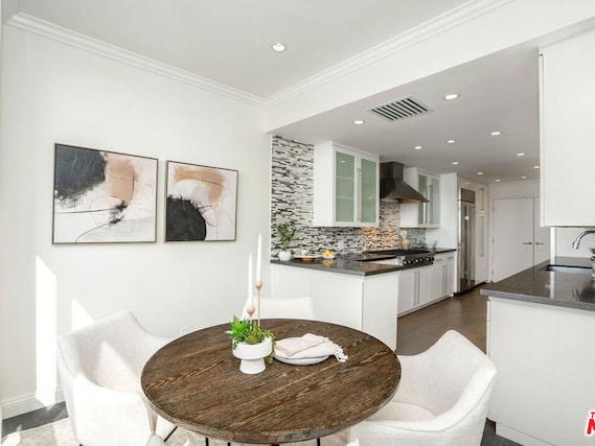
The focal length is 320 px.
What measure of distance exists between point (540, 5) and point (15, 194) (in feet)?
11.3

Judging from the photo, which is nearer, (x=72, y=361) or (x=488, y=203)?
(x=72, y=361)

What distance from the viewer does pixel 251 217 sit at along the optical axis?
3471 millimetres

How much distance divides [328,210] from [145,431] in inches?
125

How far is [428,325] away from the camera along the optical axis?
14.0 ft

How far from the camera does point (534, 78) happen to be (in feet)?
7.38

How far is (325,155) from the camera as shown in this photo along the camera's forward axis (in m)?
4.03

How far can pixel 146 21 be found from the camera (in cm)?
220

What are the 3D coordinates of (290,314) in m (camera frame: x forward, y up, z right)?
(2.20, -0.64, -0.05)

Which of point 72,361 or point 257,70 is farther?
point 257,70

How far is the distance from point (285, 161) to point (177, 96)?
140 cm

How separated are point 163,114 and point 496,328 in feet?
10.1

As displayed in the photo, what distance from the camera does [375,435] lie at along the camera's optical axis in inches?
39.3

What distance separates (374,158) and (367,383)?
3.93 metres

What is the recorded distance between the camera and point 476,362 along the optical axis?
49.7 inches

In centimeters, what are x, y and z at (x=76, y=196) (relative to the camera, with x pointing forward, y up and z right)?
(236, 19, -162)

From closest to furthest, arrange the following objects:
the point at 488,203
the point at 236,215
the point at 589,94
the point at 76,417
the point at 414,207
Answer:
the point at 76,417 → the point at 589,94 → the point at 236,215 → the point at 414,207 → the point at 488,203

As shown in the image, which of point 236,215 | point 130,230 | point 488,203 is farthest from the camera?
point 488,203

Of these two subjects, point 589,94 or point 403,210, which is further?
point 403,210

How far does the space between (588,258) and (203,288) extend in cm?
523

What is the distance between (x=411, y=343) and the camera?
3602 millimetres

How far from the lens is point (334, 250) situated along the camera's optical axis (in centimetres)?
447

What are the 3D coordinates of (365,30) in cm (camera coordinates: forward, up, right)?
(226, 137, 48)
